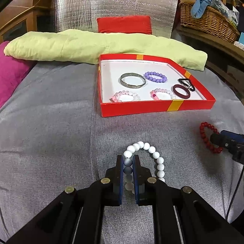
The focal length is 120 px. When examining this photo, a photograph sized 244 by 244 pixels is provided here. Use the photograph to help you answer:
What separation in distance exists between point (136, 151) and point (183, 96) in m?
0.18

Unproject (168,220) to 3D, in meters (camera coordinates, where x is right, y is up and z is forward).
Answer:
(0.023, -0.048, 0.037)

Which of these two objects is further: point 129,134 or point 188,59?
point 188,59

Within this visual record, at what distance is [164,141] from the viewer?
0.16 metres

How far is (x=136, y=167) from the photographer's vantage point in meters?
0.10

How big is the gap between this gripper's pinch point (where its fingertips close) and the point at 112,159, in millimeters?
23

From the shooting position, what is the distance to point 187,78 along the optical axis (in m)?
0.28

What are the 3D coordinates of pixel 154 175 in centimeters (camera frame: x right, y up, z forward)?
(4.0, -6.6, 12.9)

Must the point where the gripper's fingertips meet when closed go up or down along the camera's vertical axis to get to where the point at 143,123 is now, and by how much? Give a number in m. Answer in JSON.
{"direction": "up", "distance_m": 0.041}

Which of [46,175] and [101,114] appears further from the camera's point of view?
[101,114]

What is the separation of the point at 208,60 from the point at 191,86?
863 mm

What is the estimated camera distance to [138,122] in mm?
187

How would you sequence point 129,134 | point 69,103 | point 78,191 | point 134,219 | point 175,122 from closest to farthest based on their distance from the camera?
point 78,191
point 134,219
point 129,134
point 175,122
point 69,103

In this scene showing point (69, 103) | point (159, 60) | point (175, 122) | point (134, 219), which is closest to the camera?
point (134, 219)

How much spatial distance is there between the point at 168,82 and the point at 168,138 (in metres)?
0.18

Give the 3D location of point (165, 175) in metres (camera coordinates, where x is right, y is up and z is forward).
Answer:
(0.056, -0.068, 0.128)

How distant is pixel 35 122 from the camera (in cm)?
17.7

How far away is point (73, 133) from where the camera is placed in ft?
0.55

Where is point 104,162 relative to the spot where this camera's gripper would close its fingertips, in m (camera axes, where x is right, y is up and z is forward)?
(-0.027, -0.008, 0.012)

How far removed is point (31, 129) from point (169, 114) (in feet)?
0.86

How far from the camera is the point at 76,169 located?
5.13 inches

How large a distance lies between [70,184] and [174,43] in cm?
60.5

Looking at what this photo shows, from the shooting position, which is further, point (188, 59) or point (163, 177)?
point (188, 59)

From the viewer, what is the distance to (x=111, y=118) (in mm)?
191

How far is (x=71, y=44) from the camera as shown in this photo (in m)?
0.28

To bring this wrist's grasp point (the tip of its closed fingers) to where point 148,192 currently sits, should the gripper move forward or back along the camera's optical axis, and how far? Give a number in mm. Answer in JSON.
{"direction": "back", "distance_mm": 62}

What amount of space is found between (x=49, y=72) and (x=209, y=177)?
0.50 meters
